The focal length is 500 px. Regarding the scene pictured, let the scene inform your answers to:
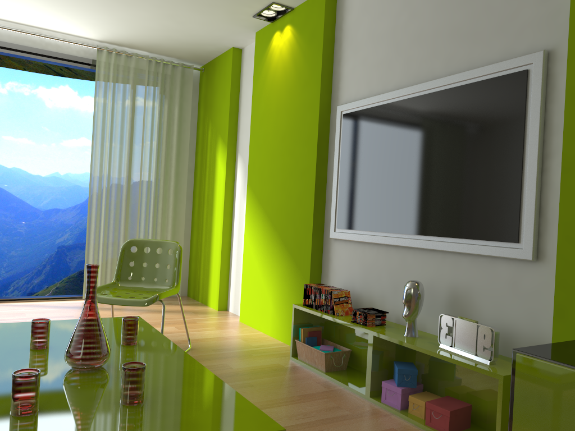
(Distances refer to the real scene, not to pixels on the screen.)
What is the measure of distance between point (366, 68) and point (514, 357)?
223cm

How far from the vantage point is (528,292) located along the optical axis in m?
2.25

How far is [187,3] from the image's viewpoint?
3987 millimetres

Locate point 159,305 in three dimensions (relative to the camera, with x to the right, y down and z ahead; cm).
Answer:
(-131, 92, 509)

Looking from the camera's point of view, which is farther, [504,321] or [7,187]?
[7,187]

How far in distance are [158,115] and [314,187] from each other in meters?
2.52

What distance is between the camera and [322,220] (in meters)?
3.63

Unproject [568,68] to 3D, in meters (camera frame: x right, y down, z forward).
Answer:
(1.15, -0.60, 2.04)

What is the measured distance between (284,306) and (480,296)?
68.4 inches

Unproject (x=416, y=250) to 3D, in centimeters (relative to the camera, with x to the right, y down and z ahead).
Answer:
(74, 20, 284)

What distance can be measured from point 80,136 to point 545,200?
33.9 feet

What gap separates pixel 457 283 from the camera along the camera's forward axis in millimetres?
2587

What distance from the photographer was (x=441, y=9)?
2773 mm

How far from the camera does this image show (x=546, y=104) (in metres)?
2.22

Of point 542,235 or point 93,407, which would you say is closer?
point 93,407

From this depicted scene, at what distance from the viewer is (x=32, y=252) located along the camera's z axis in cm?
1042

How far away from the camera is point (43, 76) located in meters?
10.4

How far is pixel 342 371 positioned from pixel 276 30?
280 centimetres

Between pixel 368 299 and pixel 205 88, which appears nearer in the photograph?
pixel 368 299

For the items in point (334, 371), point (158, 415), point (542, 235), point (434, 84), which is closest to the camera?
point (158, 415)

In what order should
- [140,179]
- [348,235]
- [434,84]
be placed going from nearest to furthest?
[434,84]
[348,235]
[140,179]

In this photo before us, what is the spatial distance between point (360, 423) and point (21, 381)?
5.10 feet

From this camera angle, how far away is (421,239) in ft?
9.12
